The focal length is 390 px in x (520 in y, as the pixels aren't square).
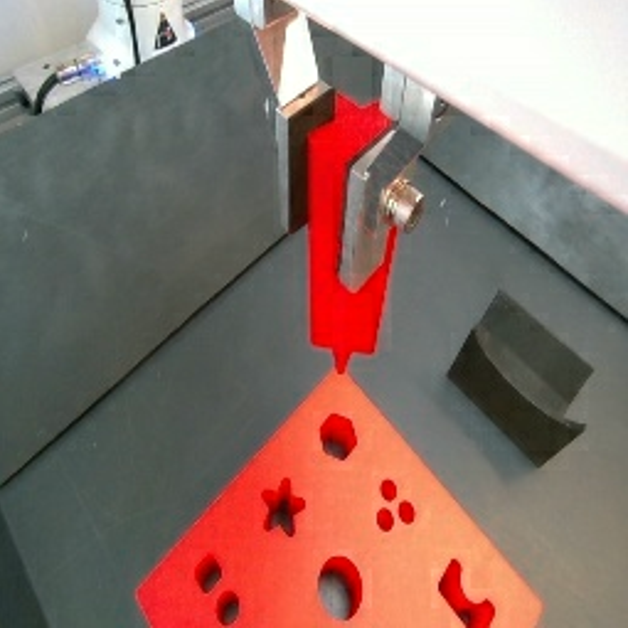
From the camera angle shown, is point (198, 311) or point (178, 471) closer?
point (178, 471)

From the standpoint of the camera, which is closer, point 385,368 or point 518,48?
point 518,48

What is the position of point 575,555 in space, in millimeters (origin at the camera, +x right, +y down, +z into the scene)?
(256, 178, 381)

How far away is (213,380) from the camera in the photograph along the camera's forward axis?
0.432m

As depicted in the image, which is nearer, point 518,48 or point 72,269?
point 518,48

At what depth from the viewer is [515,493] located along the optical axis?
403mm

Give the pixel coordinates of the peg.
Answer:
[336,245]

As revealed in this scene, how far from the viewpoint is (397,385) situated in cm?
44.9

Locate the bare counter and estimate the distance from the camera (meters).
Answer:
[146, 318], 0.426 meters

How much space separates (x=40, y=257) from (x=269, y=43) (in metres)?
0.346

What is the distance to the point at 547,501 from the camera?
40.3 centimetres

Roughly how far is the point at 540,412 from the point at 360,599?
22.5cm

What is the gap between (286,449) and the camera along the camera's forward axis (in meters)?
0.353

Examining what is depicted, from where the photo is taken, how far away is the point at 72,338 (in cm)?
38.2

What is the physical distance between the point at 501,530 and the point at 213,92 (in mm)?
480

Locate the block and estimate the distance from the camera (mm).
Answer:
(331, 528), 325 mm

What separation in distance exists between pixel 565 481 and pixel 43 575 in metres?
0.516

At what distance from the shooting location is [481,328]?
48.6cm

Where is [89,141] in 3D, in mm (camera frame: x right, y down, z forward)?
(-226, -131, 381)

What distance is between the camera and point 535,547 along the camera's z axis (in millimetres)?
380
